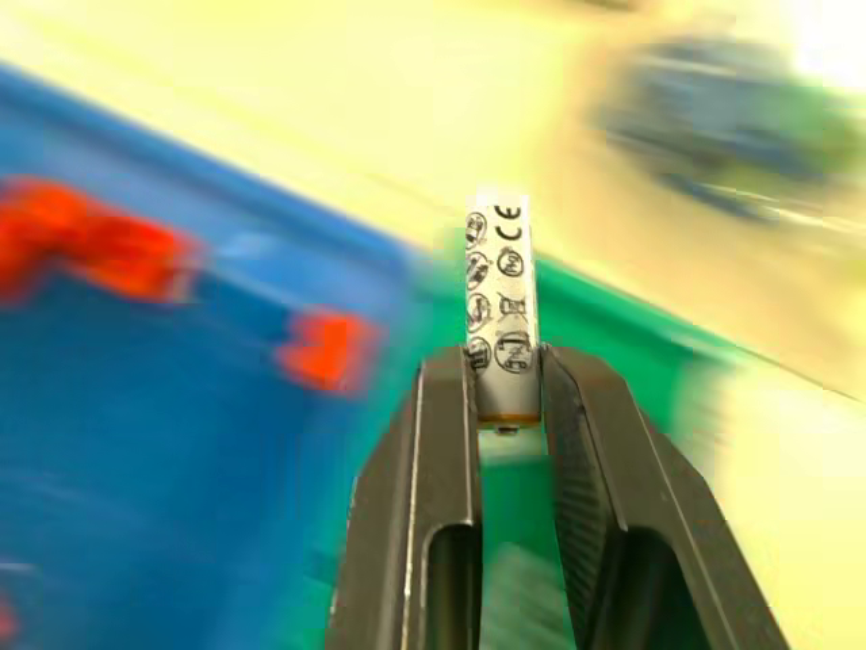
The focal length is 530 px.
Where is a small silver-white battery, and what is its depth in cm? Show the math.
Location: (499, 305)
Edges: (465, 306), (535, 305)
Size in the image = √((535 - 465)² + (306 - 305)²) = 70 px
Actual size ≈ 1.3 cm
Depth = focal length × actual size / size in the image = 530 × 1.3 / 70 = 9.8 cm
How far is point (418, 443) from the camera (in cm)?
6.5
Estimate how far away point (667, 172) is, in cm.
31.9
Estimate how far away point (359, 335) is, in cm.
21.4
